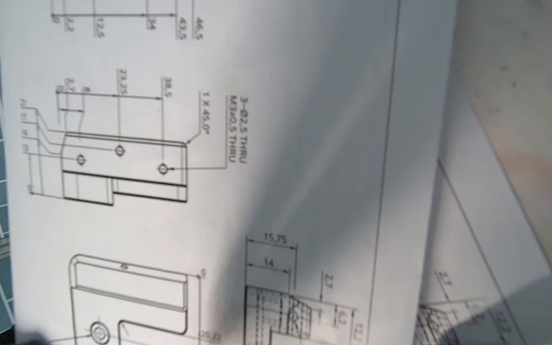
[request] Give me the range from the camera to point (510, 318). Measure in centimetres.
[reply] 7.2
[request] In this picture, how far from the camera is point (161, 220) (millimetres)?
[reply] 107
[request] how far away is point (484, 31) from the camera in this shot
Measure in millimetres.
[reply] 65
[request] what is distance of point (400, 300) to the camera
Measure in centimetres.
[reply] 8.2
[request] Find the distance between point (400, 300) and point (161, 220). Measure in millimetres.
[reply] 76
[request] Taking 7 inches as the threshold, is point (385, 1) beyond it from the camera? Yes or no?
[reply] No
